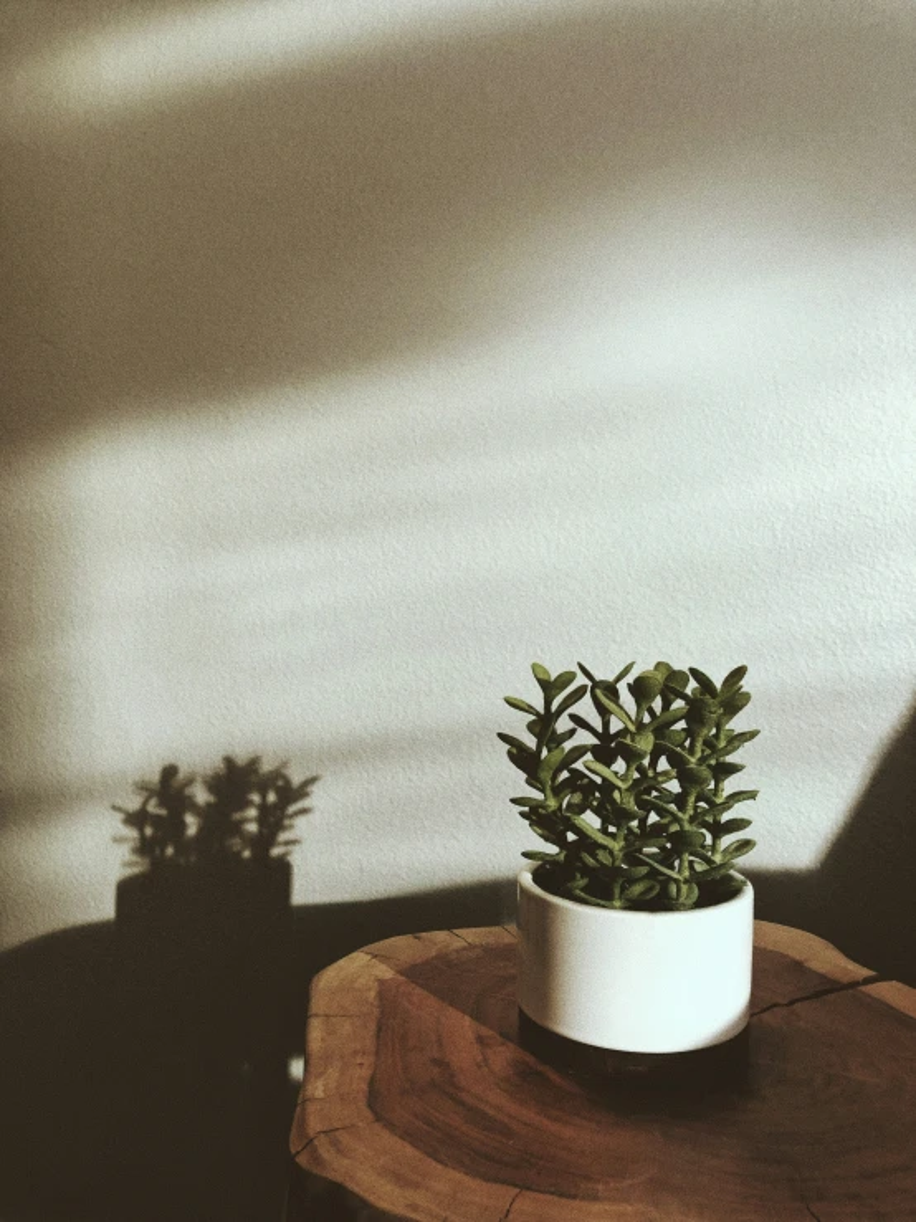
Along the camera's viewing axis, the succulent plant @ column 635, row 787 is 69.3 cm out.
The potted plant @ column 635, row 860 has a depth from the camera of 69.5 cm.
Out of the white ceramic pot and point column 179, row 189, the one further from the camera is point column 179, row 189.
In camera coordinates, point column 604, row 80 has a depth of 96.1 cm.
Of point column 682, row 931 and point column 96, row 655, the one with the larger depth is point column 96, row 655.
